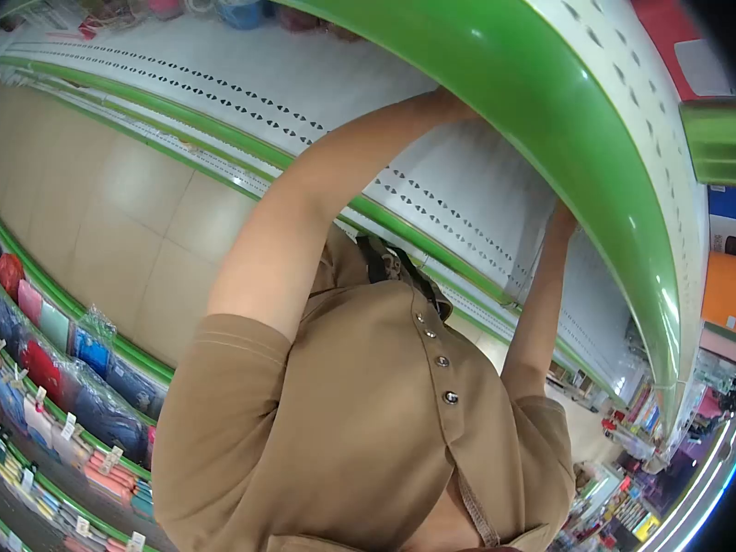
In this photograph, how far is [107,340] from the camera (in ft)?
3.05

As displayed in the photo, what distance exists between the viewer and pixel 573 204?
2.82 inches

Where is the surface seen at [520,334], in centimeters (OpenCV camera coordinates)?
(23.4, 8.8, 38.0)

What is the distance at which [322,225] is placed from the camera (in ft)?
0.78

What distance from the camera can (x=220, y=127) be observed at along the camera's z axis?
11.41 inches

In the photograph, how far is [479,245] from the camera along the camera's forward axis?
0.41 meters

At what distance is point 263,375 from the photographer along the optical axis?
143 mm

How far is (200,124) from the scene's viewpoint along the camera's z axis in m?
0.28

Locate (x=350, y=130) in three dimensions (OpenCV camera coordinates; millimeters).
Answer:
(-14, -133, 235)

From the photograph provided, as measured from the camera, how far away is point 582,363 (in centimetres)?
55.1

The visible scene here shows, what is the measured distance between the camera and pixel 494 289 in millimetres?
427

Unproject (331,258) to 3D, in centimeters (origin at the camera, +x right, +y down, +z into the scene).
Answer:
(-5.3, -2.6, 40.6)
